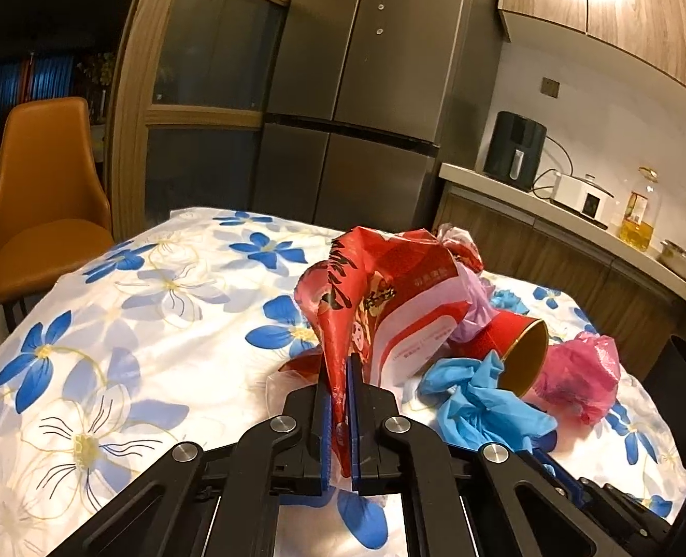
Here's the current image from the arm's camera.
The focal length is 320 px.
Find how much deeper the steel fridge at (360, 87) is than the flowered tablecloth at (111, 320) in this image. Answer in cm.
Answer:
67.0cm.
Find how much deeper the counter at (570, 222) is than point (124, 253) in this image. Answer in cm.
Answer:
43.2cm.
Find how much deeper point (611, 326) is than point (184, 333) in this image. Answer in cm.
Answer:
51.7cm.
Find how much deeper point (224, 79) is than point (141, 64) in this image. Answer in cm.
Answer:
32.3cm.
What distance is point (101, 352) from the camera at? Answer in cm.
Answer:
17.3cm.
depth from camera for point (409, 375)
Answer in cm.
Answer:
19.3cm.
